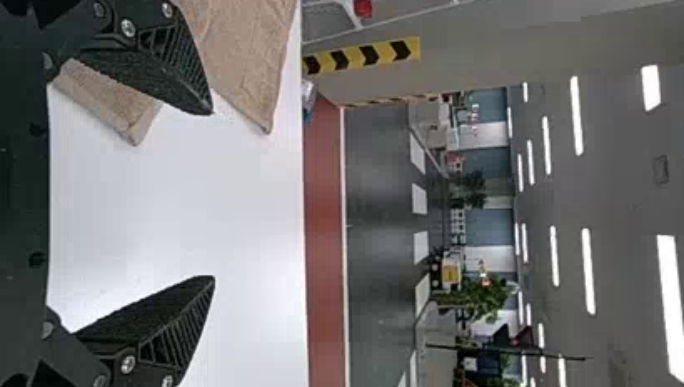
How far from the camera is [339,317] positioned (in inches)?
112.90

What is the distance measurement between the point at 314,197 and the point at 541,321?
9.421 m

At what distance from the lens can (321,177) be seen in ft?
8.741

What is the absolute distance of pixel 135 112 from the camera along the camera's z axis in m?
0.277

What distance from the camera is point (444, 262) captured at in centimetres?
837.3

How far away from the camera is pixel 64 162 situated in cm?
23.4

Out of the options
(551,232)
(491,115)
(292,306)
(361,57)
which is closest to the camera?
(292,306)

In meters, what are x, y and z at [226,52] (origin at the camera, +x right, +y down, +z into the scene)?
(-0.123, -0.150, 0.388)

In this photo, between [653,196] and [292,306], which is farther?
[653,196]

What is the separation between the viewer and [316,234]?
8.292 feet

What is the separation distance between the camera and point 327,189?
2.772 meters

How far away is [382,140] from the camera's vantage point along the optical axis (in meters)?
4.668

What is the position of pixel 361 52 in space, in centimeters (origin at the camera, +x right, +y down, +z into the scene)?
(11.6, -84.5, 216.5)

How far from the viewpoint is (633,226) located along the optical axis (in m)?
3.795

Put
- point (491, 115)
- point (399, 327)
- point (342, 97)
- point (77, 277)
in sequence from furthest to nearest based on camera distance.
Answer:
1. point (491, 115)
2. point (399, 327)
3. point (342, 97)
4. point (77, 277)

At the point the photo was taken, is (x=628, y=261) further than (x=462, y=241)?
No

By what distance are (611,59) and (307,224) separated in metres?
2.170

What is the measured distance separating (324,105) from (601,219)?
4286 millimetres

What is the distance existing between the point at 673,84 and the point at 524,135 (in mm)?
7793

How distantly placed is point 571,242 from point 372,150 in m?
4.472

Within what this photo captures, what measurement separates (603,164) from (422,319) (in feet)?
12.883

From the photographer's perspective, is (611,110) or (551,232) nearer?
(611,110)

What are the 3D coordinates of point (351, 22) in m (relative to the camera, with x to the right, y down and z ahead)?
(0.056, -1.019, 2.150)
